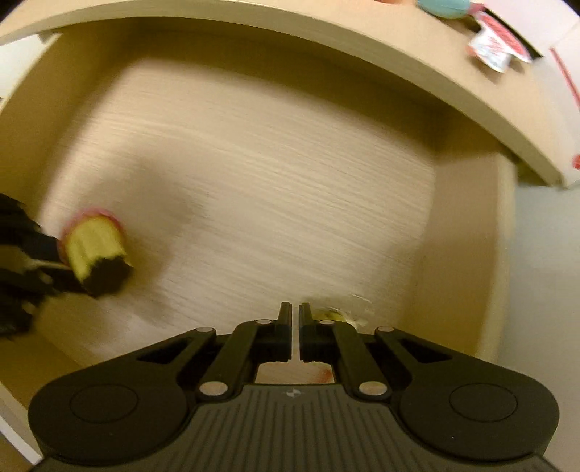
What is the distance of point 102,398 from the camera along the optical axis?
0.137 feet

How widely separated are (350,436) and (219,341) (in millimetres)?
58

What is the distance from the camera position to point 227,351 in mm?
71

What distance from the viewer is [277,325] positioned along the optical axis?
0.09 m

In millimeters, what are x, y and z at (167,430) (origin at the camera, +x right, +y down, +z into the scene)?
(-24, 37, 38)

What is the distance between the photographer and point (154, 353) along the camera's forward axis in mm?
69

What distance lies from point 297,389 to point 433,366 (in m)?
0.04

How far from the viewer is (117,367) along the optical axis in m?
0.06

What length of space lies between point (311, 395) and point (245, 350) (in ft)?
0.09

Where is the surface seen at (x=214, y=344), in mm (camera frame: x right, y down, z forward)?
(-26, 35, 83)

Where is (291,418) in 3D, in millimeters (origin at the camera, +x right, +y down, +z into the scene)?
(0, 36, 46)

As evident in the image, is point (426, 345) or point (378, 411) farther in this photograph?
point (426, 345)

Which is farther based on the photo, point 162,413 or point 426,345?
point 426,345

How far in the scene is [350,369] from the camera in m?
0.06

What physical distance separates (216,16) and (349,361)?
0.21m

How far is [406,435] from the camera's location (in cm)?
3.8

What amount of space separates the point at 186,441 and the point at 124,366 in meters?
0.03

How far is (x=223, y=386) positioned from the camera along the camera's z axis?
5.5 centimetres

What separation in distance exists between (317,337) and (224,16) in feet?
0.66

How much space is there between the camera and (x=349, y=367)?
63 mm

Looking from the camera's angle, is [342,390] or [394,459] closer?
[394,459]
